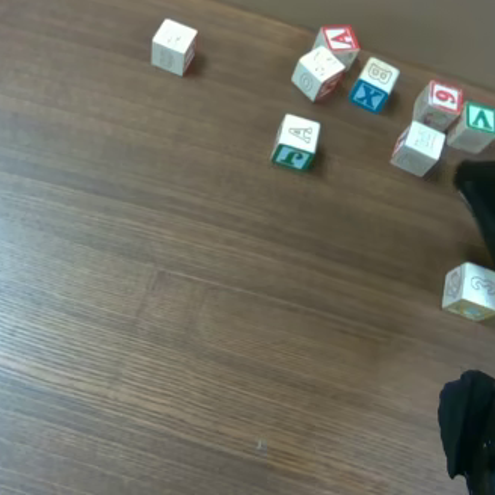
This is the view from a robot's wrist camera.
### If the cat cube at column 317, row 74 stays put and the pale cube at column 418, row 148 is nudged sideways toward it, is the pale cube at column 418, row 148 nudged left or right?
Left

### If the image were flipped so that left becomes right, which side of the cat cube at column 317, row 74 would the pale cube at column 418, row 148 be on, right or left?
Left

